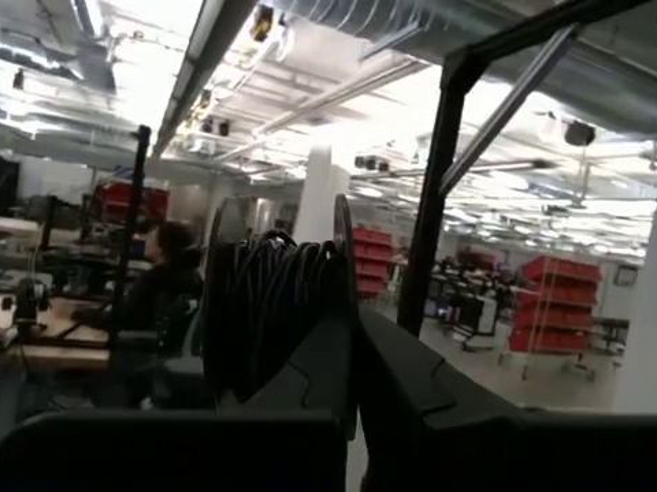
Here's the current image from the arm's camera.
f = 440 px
- I want to know how far point (449, 369) is from point (383, 264). Give it in meters. No need to be exact. Tell me briefly.
- Somewhere around 5.5 meters.
- What is the distance between the camera and point (273, 25), in meters? No need to be exact. Tell me briefly.
- 3.4 meters.
- What distance is point (383, 264) from the camera at, in meters? No need to be exact. Tell me briefly.
- Close to 5.5 meters.
- Measure the straight-line distance from point (561, 90) to point (273, 25). Give it in meters. No need to be exact. Tell me briefly.
- Roughly 2.2 meters in a straight line.
